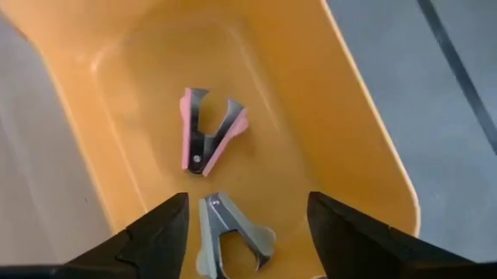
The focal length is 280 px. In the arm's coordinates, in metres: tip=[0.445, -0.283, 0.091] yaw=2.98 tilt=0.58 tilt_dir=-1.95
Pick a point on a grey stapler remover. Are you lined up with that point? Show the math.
Grey stapler remover: pixel (217, 220)
Spot straight below the gripper: (228, 206)
Offset right in the picture ~ -0.008 m
Offset up in the picture ~ -0.009 m
Picture right, in the arm's axes = (cos(yaw), sin(yaw)) = (cos(2.98), sin(2.98)) = (-0.987, 0.161)
Picture up, in the arm's axes = (-sin(yaw), cos(yaw)) = (-0.161, -0.987)
Move = offset right * picture right + offset up * picture up = -0.008 * (-0.987, 0.161) + (-0.009) * (-0.161, -0.987) = (0.009, 0.008) m
New position = tip + move = (0.445, -0.283) + (0.009, 0.008) = (0.454, -0.275) m
Distance to move = sqrt(0.009**2 + 0.008**2) = 0.012 m
Lined up (within 0.02 m)? 0.012 < 0.02, so yes
